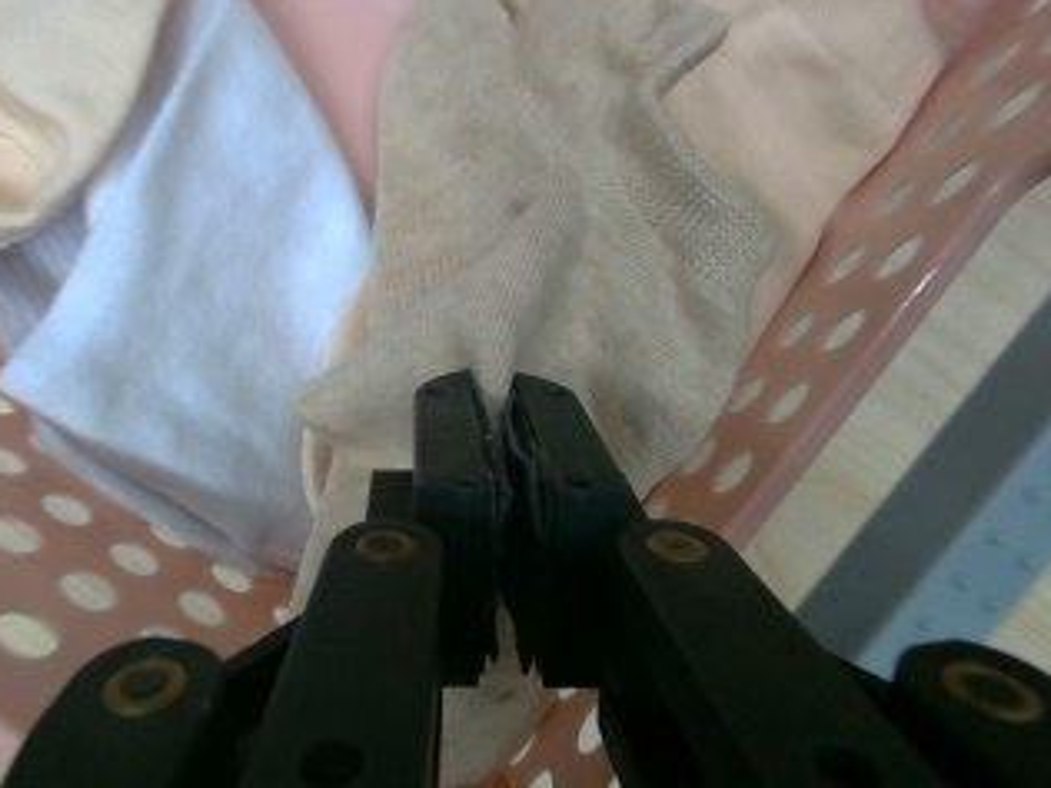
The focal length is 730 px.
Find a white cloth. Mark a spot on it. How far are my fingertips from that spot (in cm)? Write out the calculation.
Where the fingertips would meet: pixel (481, 430), depth ≈ 11.2 cm
White cloth: pixel (174, 350), depth ≈ 13.4 cm
Ahead = object depth - fingertip depth = 13.4 - 11.2 = 2.2 cm
Right of the fingertips ≈ -5.5 cm
Down from the fingertips ≈ -1.4 cm
Straight-line distance = √(ahead² + right² + down²) = √(2.2² + (-5.5)² + (-1.4)²) = 6.1 cm
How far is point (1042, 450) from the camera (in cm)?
7.7
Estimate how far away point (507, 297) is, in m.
0.109
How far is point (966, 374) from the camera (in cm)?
15.7
